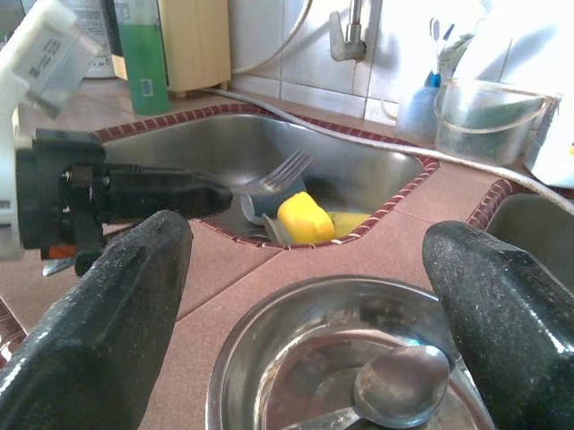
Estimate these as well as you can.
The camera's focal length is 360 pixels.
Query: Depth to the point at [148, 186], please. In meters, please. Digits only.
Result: 0.208
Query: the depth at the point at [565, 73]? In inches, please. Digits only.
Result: 17.2
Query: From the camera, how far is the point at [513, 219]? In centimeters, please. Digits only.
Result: 42.4
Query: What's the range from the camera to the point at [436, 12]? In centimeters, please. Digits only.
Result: 49.7
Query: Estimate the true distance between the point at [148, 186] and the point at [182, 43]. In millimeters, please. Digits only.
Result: 514
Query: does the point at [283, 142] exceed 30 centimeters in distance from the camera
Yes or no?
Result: yes
